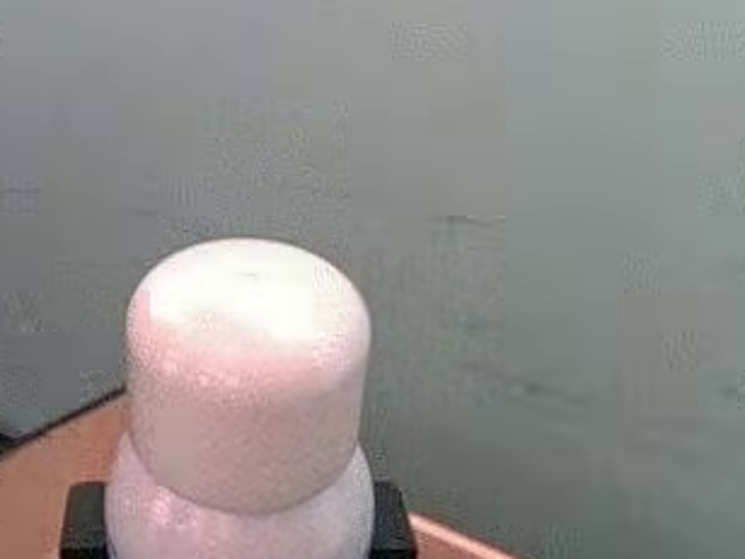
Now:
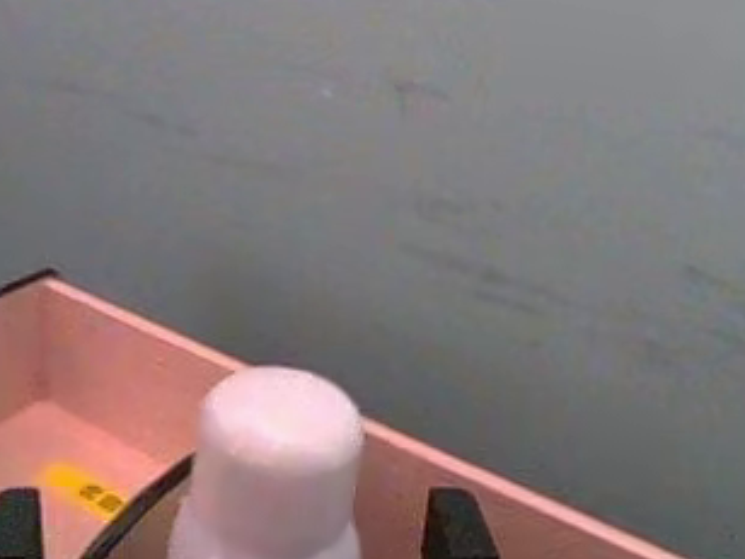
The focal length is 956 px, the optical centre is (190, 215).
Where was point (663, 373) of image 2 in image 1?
[699, 479]
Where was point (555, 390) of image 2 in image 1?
[599, 494]
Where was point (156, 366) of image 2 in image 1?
hidden
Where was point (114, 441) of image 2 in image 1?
hidden
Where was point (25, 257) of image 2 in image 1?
[90, 364]
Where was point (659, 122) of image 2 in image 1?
[682, 254]
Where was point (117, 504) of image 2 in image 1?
out of view
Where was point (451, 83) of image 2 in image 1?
[492, 215]
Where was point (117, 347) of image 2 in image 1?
hidden
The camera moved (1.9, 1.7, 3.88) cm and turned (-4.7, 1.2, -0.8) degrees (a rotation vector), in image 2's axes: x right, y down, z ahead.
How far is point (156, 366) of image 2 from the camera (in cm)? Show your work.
In image 1: hidden, so can't triangulate
Depth by eye ≈ 33.9 cm
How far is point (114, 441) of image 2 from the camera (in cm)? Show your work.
In image 1: hidden, so can't triangulate
Depth by eye ≈ 36.2 cm
